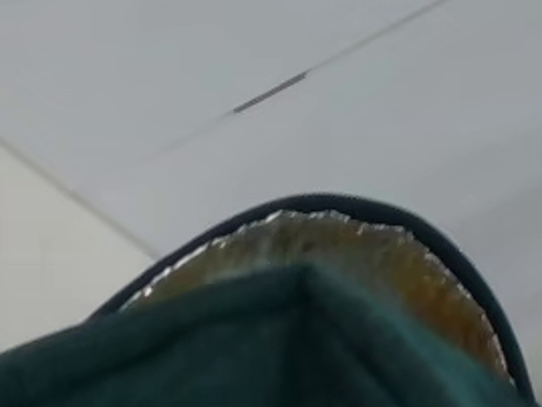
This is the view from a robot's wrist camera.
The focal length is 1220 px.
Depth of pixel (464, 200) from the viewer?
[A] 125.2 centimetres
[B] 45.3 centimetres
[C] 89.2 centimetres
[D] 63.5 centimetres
[C] 89.2 centimetres
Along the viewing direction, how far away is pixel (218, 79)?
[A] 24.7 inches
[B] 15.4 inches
[A] 24.7 inches
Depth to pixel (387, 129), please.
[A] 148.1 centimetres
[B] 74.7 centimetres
[B] 74.7 centimetres
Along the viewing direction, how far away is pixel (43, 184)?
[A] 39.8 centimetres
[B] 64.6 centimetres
[B] 64.6 centimetres
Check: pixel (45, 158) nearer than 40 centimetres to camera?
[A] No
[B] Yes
[A] No
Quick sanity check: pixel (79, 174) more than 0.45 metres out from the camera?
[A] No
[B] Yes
[B] Yes
